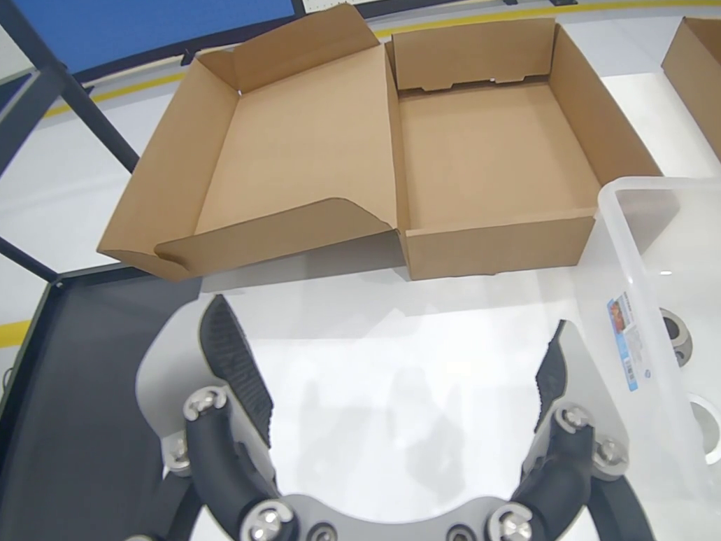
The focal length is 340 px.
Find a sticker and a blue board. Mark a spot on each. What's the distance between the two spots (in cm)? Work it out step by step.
Sticker: at (628, 337), depth ≈ 19.2 cm
Blue board: at (103, 1), depth ≈ 109.1 cm
Difference in the image plane ≈ 160.2 cm
Depth difference = 109.1 - 19.2 = 89.9 cm
Distance = √(difference in the image plane² + depth difference²) = √(160.2² + 89.9²) = 183.7 cm
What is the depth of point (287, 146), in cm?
32.9
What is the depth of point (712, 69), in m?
0.313
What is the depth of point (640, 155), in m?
0.262
